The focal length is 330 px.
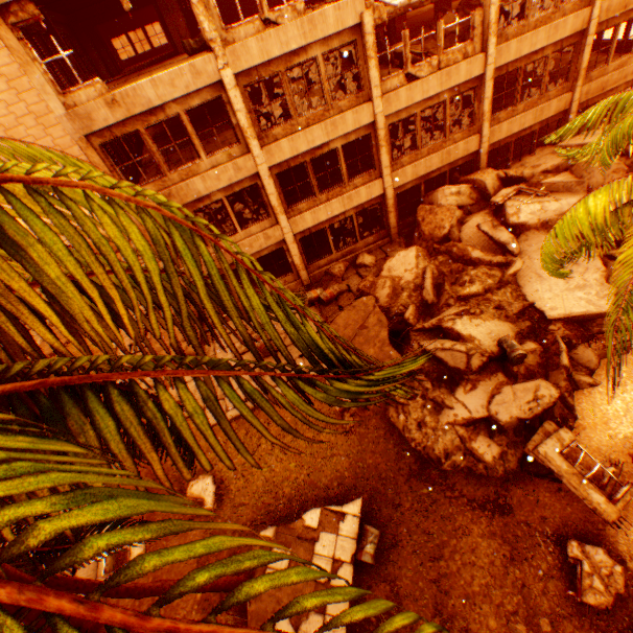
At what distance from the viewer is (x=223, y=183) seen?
1252 centimetres

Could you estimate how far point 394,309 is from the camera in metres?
13.3

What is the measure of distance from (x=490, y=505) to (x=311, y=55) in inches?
586

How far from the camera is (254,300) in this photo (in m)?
2.33

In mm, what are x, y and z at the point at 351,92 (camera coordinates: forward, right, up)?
(13360, 1386, 8904)

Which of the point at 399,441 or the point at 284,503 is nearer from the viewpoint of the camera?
the point at 284,503

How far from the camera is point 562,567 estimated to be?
7611mm

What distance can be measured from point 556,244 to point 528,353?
4829 millimetres

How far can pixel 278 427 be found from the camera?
11.6 meters

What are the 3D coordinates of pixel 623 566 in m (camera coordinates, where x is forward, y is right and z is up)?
(7.05, 6.49, -5.31)

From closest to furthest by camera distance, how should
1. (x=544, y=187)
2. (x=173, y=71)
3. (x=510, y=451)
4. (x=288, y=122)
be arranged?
1. (x=510, y=451)
2. (x=173, y=71)
3. (x=288, y=122)
4. (x=544, y=187)

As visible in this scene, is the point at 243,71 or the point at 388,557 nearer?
the point at 388,557

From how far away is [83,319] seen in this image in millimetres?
1924

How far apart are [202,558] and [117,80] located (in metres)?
21.3

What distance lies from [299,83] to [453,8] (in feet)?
54.6

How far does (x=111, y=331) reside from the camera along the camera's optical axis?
2.75 m

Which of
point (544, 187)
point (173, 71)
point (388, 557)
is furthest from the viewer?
point (544, 187)

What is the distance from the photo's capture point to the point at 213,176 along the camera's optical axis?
12.3 meters

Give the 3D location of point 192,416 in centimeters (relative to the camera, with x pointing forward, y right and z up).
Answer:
(202, -75, -61)

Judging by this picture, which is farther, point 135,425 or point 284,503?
point 284,503

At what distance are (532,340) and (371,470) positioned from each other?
23.5 ft

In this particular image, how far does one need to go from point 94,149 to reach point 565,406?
1663 centimetres

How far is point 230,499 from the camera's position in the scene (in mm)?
10661
